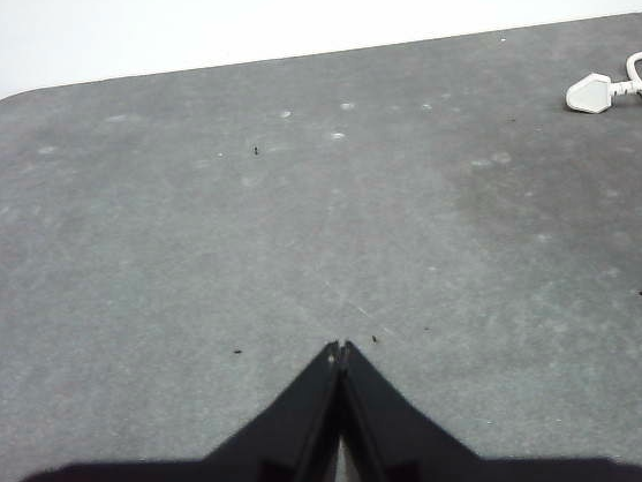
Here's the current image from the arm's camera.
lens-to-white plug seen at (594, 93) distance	465 mm.
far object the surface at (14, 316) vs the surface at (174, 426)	The surface at (14, 316).
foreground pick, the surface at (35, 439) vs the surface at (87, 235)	The surface at (35, 439).
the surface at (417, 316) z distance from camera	286 mm.
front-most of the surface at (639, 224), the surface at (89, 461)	The surface at (89, 461).
